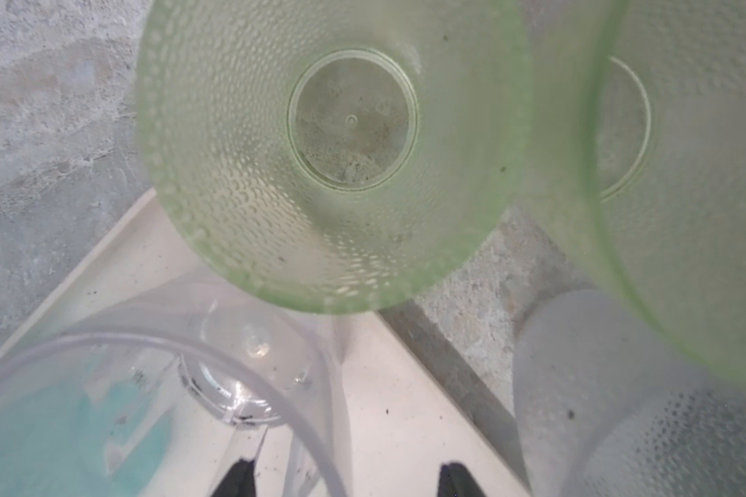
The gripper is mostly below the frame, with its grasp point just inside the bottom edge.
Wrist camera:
where's the bright green translucent tumbler at pixel (335, 55) from the tool tip, lateral vertical and depth
[A] 0.3 cm left, then 6.7 cm up, then 10.1 cm forward
[B] 0.3 cm left, then 6.7 cm down, then 10.1 cm forward
=> A
